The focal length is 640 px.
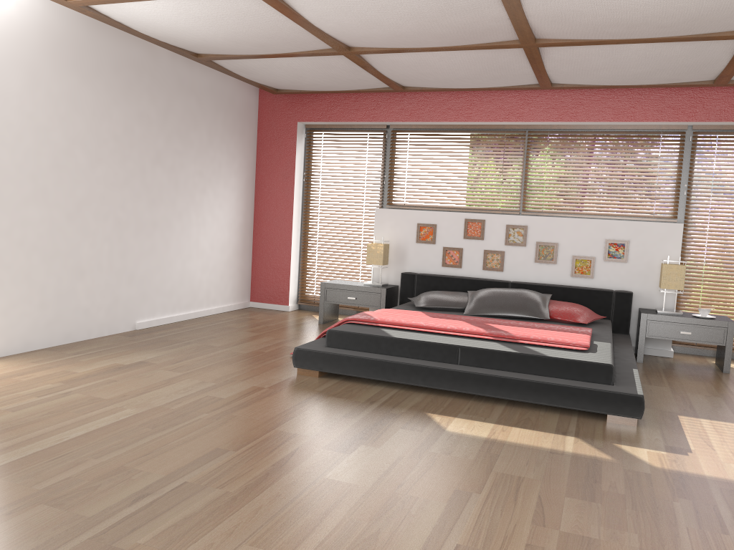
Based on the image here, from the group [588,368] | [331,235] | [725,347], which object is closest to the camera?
[588,368]

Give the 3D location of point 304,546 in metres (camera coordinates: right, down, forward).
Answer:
(-0.20, 0.88, 2.06)

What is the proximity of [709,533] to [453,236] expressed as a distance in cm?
424

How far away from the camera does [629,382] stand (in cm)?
381

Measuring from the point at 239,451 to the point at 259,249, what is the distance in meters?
4.57

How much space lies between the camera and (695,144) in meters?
5.79

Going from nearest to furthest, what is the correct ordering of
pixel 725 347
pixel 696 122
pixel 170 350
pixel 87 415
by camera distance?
pixel 87 415
pixel 170 350
pixel 725 347
pixel 696 122

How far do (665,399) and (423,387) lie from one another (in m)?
1.60

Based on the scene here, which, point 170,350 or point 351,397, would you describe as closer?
point 351,397

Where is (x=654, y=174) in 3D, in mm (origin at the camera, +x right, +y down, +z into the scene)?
(2680, -938, 5920)

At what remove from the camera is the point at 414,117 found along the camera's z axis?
651cm

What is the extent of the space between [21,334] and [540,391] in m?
3.52

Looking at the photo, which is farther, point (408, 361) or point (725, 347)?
point (725, 347)

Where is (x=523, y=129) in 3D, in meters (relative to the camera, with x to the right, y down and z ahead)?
(1.56, -1.45, 6.33)

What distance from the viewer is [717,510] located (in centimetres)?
253

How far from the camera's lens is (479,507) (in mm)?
2426

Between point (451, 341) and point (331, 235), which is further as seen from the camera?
point (331, 235)

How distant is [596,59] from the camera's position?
468cm

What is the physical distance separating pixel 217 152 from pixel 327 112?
1.26 meters

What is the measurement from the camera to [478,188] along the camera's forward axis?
21.5 feet

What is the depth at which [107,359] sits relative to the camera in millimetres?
4414

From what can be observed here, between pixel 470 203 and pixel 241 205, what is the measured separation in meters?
2.48

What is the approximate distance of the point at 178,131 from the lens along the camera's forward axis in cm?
587
